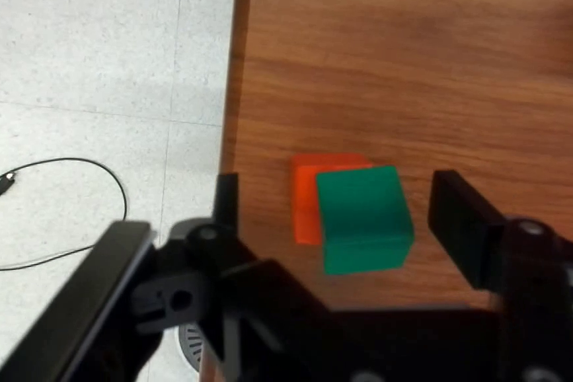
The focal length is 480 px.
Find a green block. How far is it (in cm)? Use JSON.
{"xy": [365, 217], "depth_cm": 16.4}
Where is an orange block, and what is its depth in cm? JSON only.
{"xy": [309, 164], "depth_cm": 18.2}
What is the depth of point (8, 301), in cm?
101.3
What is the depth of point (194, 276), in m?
0.113
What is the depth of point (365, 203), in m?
0.167
